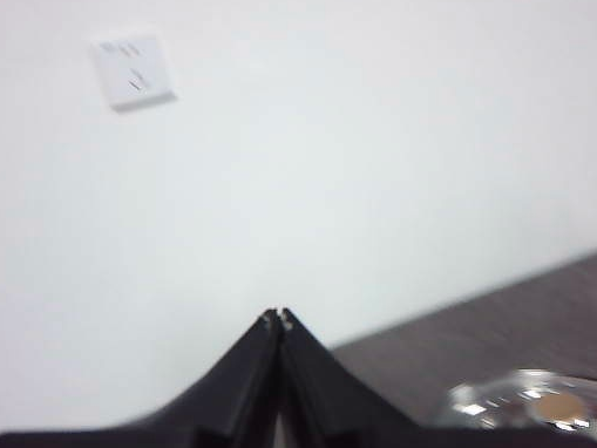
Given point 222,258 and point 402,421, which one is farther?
point 222,258

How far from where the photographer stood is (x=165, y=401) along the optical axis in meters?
0.88

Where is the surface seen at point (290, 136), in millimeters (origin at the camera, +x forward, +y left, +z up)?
(790, 12, 130)

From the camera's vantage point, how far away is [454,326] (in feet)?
3.02

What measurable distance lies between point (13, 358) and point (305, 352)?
803mm

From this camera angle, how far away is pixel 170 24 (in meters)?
0.70

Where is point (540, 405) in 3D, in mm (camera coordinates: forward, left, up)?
(463, -204, -153)

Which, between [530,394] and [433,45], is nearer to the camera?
[530,394]

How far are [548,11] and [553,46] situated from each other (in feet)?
0.18

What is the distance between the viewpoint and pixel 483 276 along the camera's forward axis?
97.7 centimetres

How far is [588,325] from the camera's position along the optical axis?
84.6 centimetres

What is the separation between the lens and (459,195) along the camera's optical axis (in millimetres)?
904

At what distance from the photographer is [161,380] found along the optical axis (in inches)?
34.05

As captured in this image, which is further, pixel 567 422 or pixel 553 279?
pixel 553 279

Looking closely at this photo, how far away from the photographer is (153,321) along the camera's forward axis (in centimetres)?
82.2

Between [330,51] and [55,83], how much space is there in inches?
14.81

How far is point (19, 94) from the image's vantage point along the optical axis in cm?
66.8

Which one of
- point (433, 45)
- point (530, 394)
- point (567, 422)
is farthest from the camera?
point (433, 45)

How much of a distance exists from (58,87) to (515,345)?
0.75 meters

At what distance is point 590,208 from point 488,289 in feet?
0.77

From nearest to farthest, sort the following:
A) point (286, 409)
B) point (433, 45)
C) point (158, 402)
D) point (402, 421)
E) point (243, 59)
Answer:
point (402, 421) → point (286, 409) → point (243, 59) → point (433, 45) → point (158, 402)

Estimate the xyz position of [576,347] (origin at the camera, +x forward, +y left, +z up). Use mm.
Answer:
(795, -402, -179)

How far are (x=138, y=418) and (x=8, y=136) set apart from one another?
47.7 centimetres
